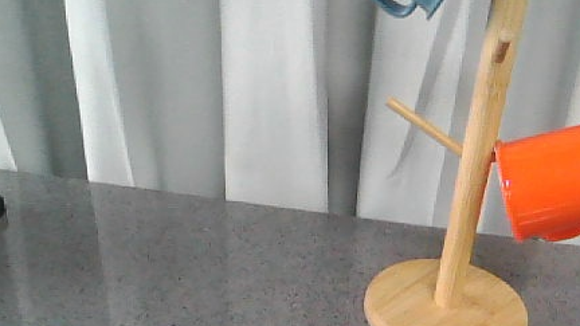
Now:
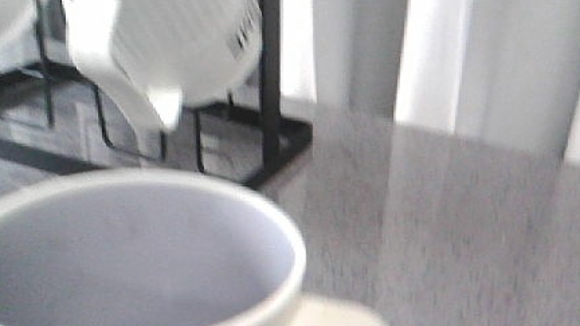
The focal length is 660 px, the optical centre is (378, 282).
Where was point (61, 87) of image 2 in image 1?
out of view
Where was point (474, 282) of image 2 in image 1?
[117, 311]
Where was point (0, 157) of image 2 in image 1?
out of view
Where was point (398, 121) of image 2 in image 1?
[88, 182]
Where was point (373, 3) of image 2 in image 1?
[50, 92]
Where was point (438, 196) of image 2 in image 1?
[107, 245]
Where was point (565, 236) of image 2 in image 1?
[200, 265]
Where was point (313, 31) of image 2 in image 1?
[0, 119]
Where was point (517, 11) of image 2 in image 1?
[160, 96]
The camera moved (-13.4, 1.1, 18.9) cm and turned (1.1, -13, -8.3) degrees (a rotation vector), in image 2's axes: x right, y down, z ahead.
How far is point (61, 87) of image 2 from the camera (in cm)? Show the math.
Match in image 1: out of view, so can't triangulate
Depth ≈ 47.5 cm
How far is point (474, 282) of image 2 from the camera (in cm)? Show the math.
Match in image 1: (117, 311)
Lens distortion: small
Without the rotation = (117, 311) rotated by (-1.1, 13, 8.3) degrees = (276, 296)
Disparity in x = 276 - 474 = -198 px
Pixels from centre = 276 - 378 = -102 px
Depth = (focal length × move right - pixels from centre × move ahead) / disparity = (660 × (-13.4) - (-102) × 18.9) / (-198) = (-8844 - (-1927.8)) / (-198) = -6916.2 / (-198) = 34.9 cm
